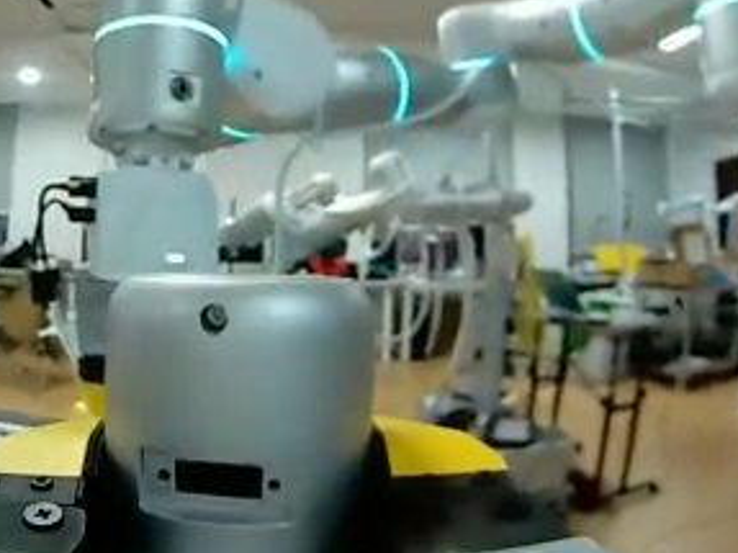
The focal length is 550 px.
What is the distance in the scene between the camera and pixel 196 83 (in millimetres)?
329

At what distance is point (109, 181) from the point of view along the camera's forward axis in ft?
1.036

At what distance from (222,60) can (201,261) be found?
145 mm

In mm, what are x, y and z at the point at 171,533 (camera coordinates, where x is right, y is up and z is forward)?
(-29, -42, 77)

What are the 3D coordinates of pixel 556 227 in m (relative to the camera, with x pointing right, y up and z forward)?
(1.693, 0.380, 4.681)

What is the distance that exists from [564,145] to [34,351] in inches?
188.03

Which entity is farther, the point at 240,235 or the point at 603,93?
the point at 603,93

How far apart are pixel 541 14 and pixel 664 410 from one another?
315.2 centimetres

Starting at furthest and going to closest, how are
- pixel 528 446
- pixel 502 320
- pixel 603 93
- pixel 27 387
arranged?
pixel 603 93
pixel 27 387
pixel 502 320
pixel 528 446

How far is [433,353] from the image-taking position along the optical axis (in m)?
4.911

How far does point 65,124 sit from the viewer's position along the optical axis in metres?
4.449

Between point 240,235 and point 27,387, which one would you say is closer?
point 240,235

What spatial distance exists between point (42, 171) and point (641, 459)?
5.237 m

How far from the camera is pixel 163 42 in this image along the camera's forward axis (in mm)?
311

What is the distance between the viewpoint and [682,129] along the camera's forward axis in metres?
4.716

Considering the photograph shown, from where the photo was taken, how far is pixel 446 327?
16.350ft

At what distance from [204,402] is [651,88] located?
5.599 metres

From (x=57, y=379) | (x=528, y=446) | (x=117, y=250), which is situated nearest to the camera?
(x=117, y=250)

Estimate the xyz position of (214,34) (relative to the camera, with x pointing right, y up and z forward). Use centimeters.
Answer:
(-10.4, 16.8, 34.1)

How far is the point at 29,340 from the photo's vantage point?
312.9 cm

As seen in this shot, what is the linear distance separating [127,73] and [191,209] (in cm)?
10.0

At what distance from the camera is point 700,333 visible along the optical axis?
3954mm
